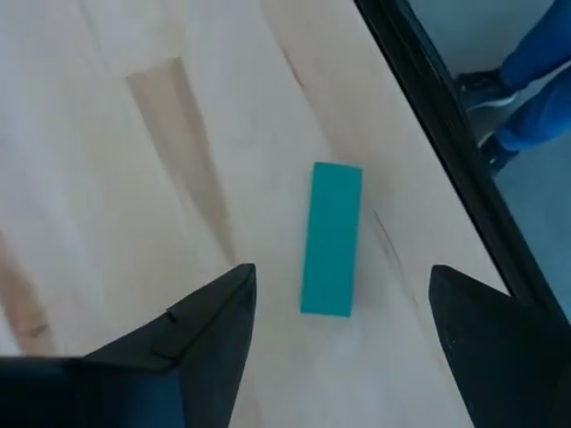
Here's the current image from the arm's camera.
Can you measure the spot at x=394, y=281 to the spot at x=131, y=108 in mm? Just the number. 164
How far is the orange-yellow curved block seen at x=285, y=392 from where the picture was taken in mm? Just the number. Not in frame.
Locate a black frame rail and estimate the distance from the camera (mm). x=443, y=131, 207 millimeters
310 millimeters — is the green bar block seen at x=331, y=239 closer than that to the camera? (yes/no) Yes.
does the spot at x=303, y=352 sit further than 79 millimeters away from the lens
(yes/no) Yes.
